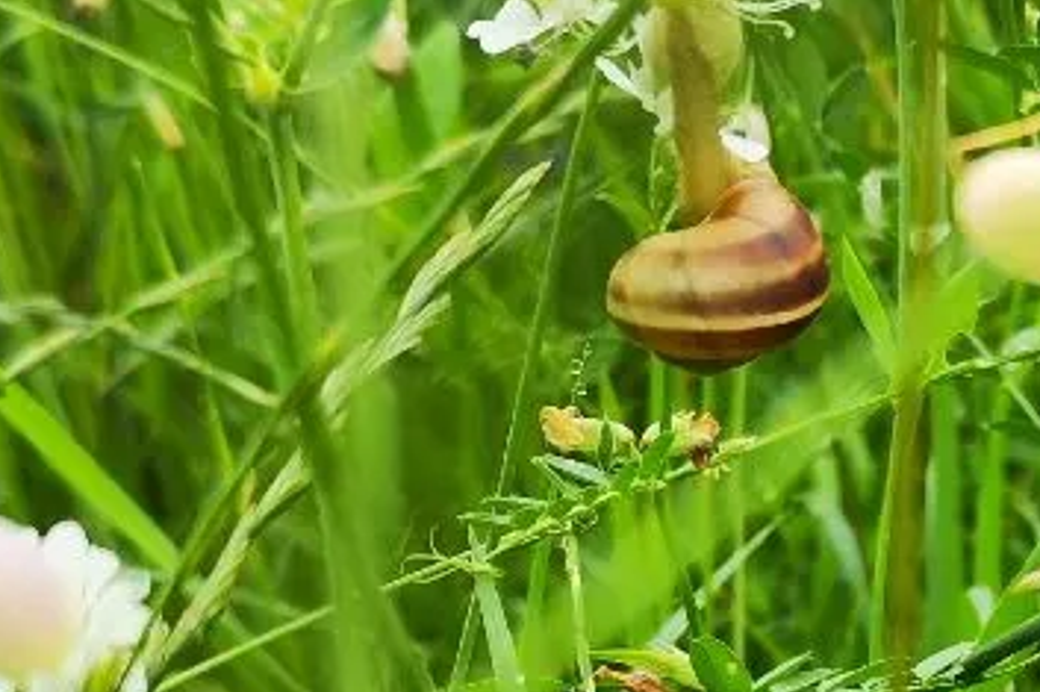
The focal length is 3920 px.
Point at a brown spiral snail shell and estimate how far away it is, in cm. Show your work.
Location: (726, 281)
Opposite edges: (623, 331), (817, 231)
Apparent size = sqrt((817 - 623)^2 + (331 - 231)^2) = 218 px
True size ≈ 1.6 cm
Depth = focal length * true size / apparent size = 3920 * 1.6 / 218 = 28.8 cm
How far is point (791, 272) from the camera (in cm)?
29.5
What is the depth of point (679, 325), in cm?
29.5
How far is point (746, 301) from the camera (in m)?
0.293
